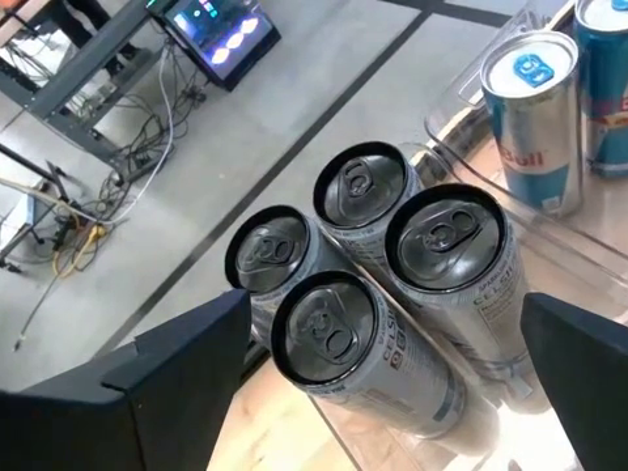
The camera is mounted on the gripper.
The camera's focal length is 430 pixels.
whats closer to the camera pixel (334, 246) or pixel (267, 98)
pixel (334, 246)
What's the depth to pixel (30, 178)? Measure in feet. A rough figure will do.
10
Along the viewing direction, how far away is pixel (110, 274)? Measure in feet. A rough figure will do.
7
